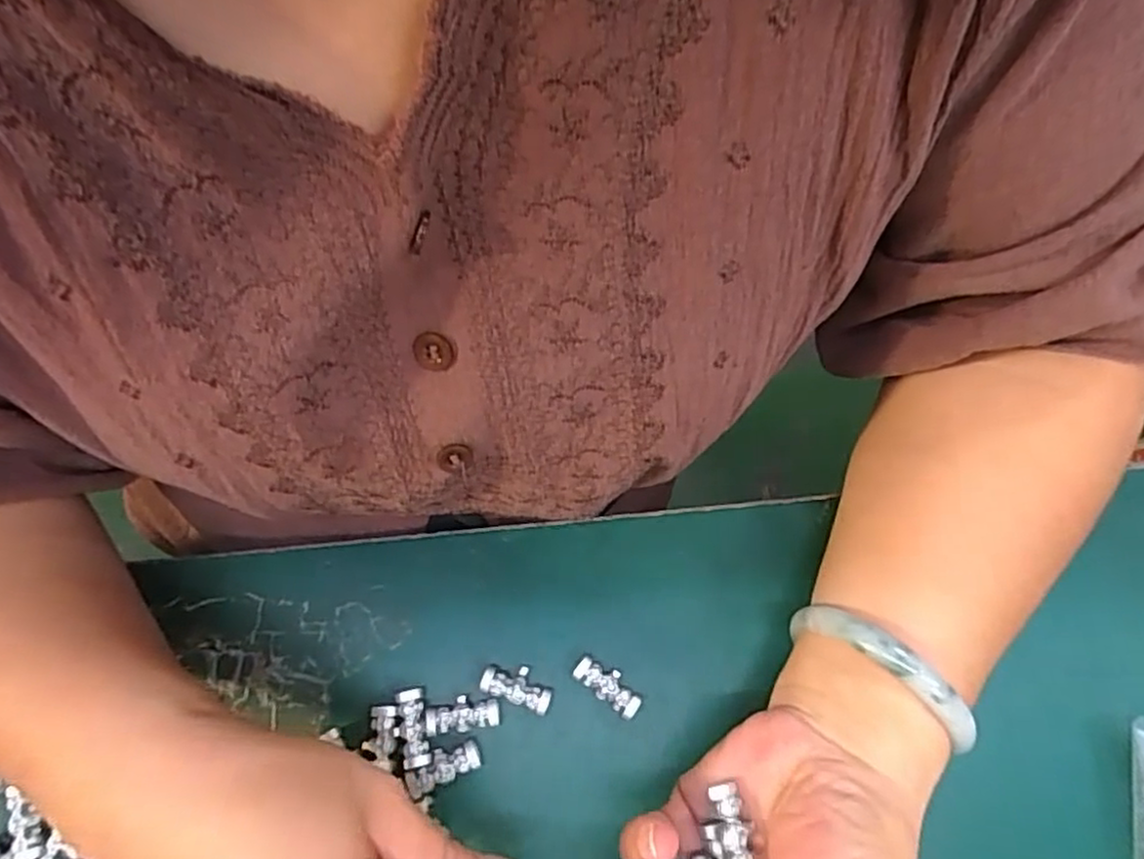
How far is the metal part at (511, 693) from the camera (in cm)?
28.1
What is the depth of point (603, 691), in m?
0.277
